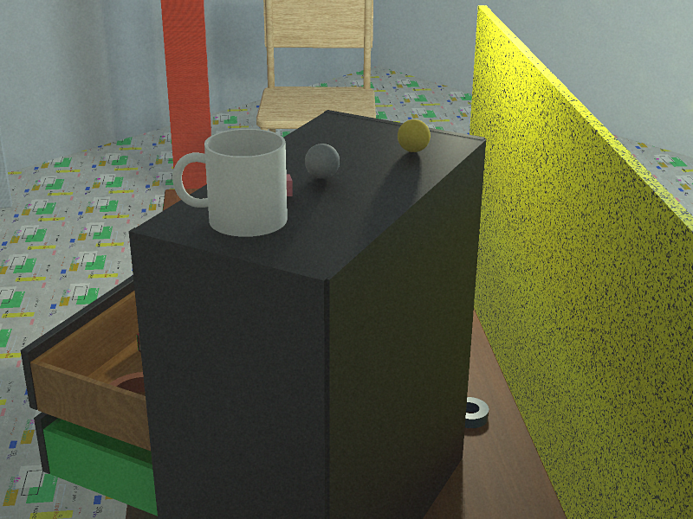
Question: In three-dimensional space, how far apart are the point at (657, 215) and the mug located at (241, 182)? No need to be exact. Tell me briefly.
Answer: Straight line: 0.7 m.

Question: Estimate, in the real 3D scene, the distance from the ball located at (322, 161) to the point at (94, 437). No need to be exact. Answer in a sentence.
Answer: I get 0.6 m.

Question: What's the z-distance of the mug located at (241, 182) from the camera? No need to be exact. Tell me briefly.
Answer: Around 1.1 m.

